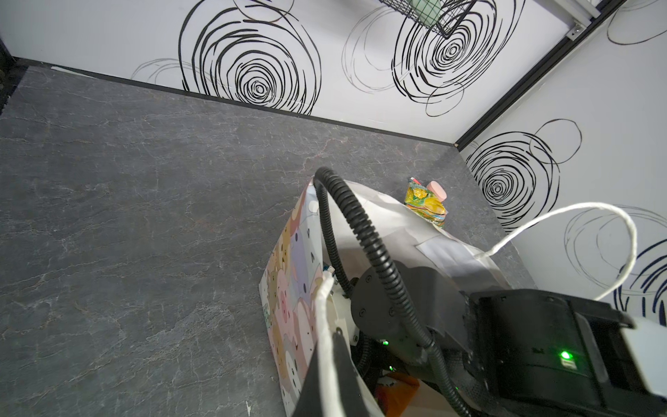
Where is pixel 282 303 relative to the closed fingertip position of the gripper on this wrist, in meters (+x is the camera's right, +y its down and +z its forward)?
(-0.053, 0.043, 0.157)

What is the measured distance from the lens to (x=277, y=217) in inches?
17.31

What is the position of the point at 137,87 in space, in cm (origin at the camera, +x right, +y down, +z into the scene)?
(-38.1, -22.8, 45.8)

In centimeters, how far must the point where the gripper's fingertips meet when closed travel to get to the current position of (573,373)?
15.8

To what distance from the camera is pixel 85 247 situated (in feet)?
1.009

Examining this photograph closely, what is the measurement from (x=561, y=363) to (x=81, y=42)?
2.491 feet

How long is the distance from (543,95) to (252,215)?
892 mm

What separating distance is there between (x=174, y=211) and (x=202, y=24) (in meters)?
0.346

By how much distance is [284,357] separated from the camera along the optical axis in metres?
0.269

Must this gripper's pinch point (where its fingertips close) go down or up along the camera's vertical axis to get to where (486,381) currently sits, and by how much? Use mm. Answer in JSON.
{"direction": "down", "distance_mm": 62}

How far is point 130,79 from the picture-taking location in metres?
0.485

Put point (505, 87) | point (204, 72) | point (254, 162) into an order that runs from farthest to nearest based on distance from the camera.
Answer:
point (505, 87) → point (204, 72) → point (254, 162)

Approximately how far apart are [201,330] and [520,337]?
1.143ft

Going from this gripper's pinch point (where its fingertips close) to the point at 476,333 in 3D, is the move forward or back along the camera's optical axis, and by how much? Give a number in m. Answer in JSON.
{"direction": "forward", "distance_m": 0.081}

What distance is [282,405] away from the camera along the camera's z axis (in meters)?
0.309

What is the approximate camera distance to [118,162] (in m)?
0.375

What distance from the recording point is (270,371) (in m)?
0.321

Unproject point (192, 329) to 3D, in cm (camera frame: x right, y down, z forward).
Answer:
(-18.4, 14.8, 31.0)

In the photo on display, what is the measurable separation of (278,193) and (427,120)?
59.1 centimetres

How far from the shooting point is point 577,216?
62.7 centimetres

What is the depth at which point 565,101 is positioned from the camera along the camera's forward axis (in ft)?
2.150

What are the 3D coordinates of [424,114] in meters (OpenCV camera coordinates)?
(0.304, -0.295, 0.762)

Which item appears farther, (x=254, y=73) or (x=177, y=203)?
(x=254, y=73)

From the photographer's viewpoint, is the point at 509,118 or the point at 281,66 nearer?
the point at 281,66

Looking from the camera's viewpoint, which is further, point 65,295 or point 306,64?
point 306,64

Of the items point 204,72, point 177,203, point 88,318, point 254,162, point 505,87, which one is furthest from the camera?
point 505,87

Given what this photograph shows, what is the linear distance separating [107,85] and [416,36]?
655 mm
